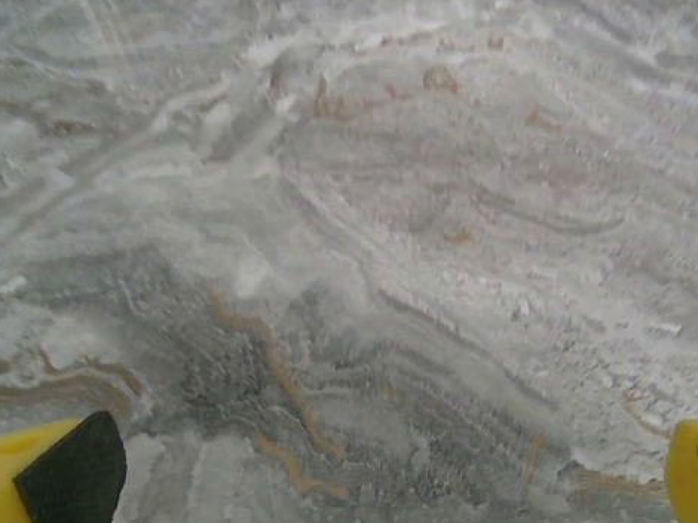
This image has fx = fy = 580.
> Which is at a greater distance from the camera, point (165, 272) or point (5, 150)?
point (5, 150)
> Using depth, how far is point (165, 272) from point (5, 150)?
0.086m
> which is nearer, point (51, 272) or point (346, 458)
point (346, 458)
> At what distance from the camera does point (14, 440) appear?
0.086m
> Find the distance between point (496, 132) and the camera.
0.210m
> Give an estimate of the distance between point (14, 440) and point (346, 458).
0.085m
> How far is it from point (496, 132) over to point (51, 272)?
0.157m
